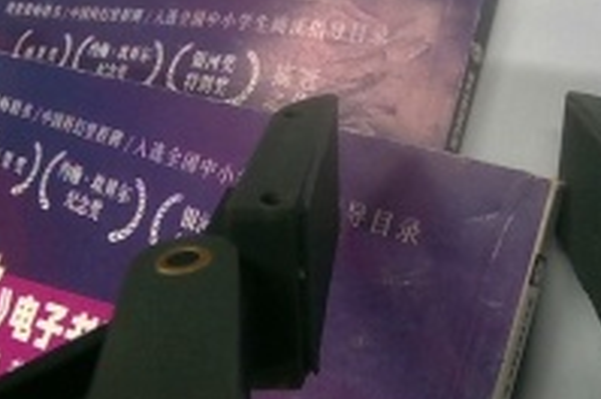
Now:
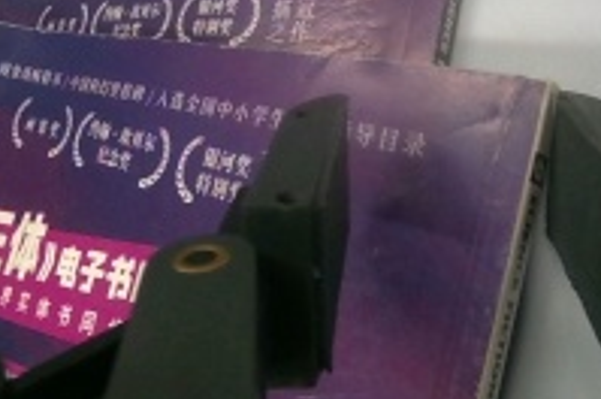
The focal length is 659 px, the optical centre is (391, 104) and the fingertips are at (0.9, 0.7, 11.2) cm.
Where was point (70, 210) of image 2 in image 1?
[31, 255]
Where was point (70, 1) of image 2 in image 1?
[53, 29]
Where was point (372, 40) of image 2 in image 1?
[377, 120]
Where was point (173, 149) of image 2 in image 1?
[149, 204]
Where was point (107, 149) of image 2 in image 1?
[77, 194]
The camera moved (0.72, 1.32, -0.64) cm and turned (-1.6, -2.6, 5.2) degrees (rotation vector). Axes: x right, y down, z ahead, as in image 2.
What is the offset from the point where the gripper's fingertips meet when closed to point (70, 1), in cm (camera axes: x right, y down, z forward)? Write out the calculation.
Same point in image 1: (53, 29)
Lens distortion: small
With the camera's turn undone = (53, 29) rotated by (1.6, 2.6, -5.2) degrees = (83, 41)
Disparity in y = 41 − 1 = 40 px
Pixels from centre = 41 − 104 = -63 px
Depth = (focal length × move down − pixels from centre × move ahead) ÷ disparity = (659 × 1.32 − (-63) × (-0.64)) ÷ 40 = (869.88 − 40.32) ÷ 40 = 829.56 ÷ 40 = 20.7 cm
Right of the camera = (x − centre x) × depth ÷ focal length = (70 − 391) × 20.7 ÷ 659 = -10.1 cm
Down from the camera = (y − centre y) × depth ÷ focal length = (1 − 104) × 20.7 ÷ 659 = -3.2 cm
Offset = (right, down, depth) − fingertips = (-10.1, -3.2, 20.7) − (0.9, 0.7, 11.2) = (-11.0, -3.9, 9.5) cm
Between the fingers? no
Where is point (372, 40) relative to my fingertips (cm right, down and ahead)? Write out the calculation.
Same point in image 1: (377, 120)
Lens distortion: small
With the camera's turn undone = (377, 120) rotated by (1.6, 2.6, -5.2) degrees = (408, 101)
Disparity in y = 101 − 40 = 61 px
Pixels from centre = 101 − 104 = -3 px
Depth = (focal length × move down − pixels from centre × move ahead) ÷ disparity = (659 × 1.32 − (-3) × (-0.64)) ÷ 61 = (869.88 − 1.92) ÷ 61 = 867.96 ÷ 61 = 14.2 cm
Right of the camera = (x − centre x) × depth ÷ focal length = (372 − 391) × 14.2 ÷ 659 = -0.4 cm
Down from the camera = (y − centre y) × depth ÷ focal length = (40 − 104) × 14.2 ÷ 659 = -1.4 cm
Offset = (right, down, depth) − fingertips = (-0.4, -1.4, 14.2) − (0.9, 0.7, 11.2) = (-1.3, -2.1, 3.0) cm
Between the fingers? no
